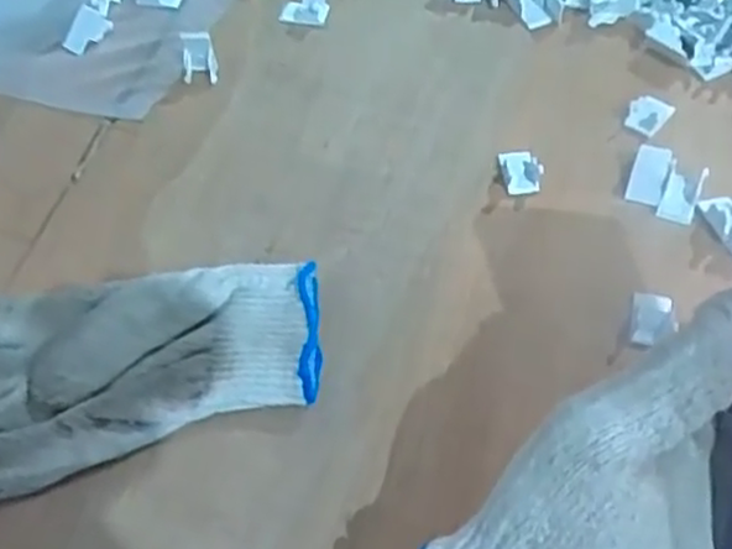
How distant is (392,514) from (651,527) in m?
0.13

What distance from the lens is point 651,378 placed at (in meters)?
0.26

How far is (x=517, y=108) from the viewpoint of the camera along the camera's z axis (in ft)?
1.64

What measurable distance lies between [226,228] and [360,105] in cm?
11.8

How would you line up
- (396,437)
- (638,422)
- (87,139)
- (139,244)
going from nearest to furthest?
(638,422), (396,437), (139,244), (87,139)

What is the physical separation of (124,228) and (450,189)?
181 mm

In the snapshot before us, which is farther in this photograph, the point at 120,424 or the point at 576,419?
the point at 120,424

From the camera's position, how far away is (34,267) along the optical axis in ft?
1.47

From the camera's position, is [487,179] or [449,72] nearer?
[487,179]

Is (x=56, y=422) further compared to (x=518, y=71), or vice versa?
(x=518, y=71)

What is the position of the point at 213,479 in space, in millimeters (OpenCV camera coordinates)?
(-68, 91, 376)

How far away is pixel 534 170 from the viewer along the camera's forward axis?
46.6 centimetres

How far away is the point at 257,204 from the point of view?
0.47 m

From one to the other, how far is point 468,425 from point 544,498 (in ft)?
0.41

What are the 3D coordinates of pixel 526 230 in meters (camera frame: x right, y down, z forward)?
(0.084, -0.023, 0.449)

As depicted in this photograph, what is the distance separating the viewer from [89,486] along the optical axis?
37.6 cm

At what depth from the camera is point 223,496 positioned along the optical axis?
1.218 feet

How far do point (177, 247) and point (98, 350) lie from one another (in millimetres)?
73

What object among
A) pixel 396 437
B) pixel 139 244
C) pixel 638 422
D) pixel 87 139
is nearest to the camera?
pixel 638 422

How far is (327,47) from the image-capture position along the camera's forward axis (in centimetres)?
54.0

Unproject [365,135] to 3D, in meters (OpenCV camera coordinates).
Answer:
(0.000, -0.082, 0.497)

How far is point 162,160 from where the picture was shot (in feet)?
1.59

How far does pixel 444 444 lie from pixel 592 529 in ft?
0.42
